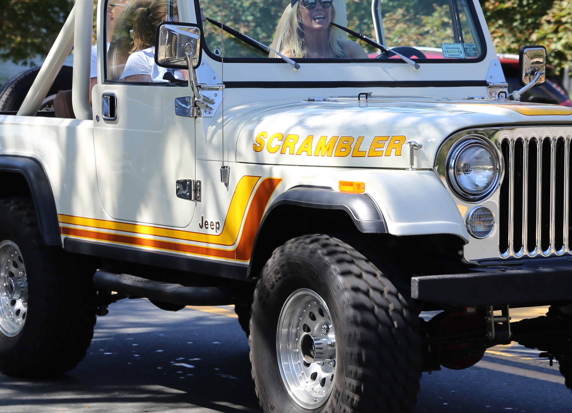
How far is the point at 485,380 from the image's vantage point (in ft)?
22.8

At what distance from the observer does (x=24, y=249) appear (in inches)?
277

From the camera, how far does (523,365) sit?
7.34 meters

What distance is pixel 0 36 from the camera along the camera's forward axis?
110 ft

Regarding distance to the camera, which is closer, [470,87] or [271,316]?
[271,316]

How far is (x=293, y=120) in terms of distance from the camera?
5555mm

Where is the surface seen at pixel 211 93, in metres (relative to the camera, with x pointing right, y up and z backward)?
(-0.36, 0.55, -6.03)

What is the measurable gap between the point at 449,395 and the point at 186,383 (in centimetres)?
149

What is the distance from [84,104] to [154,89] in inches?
30.4

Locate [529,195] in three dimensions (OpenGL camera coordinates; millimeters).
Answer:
(1051, 46, -5278)

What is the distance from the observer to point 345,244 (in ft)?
16.8

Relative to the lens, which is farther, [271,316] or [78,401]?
[78,401]

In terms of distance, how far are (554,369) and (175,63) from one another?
3.08 meters

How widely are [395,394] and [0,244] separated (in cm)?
324

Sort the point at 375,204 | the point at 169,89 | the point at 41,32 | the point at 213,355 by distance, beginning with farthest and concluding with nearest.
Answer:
1. the point at 41,32
2. the point at 213,355
3. the point at 169,89
4. the point at 375,204

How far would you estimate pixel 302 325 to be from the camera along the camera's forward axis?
542 centimetres

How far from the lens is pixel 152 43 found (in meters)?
6.62

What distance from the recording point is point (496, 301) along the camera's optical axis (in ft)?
15.8

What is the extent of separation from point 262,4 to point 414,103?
106cm

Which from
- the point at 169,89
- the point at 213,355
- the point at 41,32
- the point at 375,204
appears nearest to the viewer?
the point at 375,204

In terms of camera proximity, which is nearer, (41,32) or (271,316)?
(271,316)

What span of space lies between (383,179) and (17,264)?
3.07m

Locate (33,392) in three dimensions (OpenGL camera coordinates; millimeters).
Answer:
(-1363, -1009, -6720)
